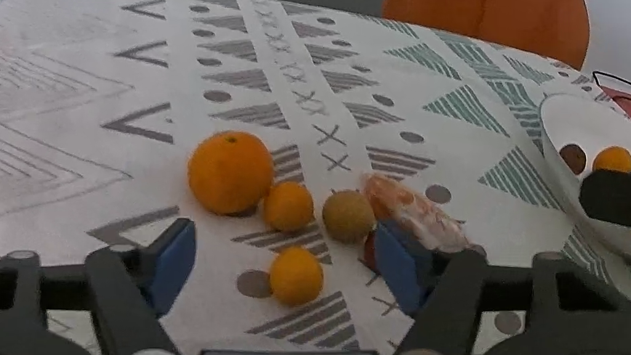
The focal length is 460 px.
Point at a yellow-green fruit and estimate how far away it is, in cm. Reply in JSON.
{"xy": [348, 216], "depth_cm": 22.0}
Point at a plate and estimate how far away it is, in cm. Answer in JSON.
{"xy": [564, 114], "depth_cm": 35.7}
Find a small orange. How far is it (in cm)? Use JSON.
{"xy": [296, 276], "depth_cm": 18.6}
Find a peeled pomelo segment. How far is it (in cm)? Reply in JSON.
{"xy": [416, 213], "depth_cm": 23.3}
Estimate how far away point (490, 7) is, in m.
0.793
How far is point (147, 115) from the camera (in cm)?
27.1
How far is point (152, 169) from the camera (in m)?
0.235
